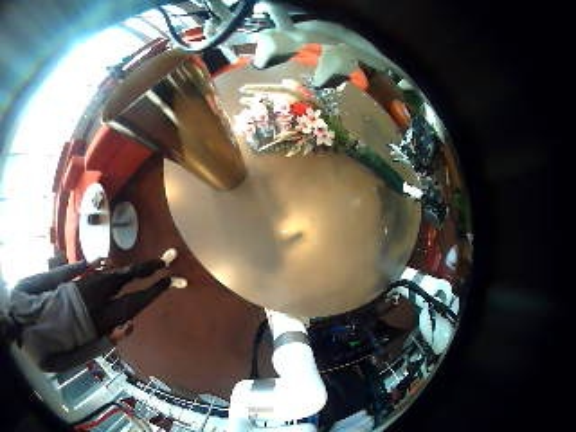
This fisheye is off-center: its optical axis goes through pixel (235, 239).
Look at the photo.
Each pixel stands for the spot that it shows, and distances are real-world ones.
the point at x=189, y=290 to the point at x=312, y=267 straight line - 1.21 metres
camera-to-point at x=216, y=359 distance - 1.23 metres
dist the point at x=294, y=274 to the point at x=152, y=319 - 1.88 metres
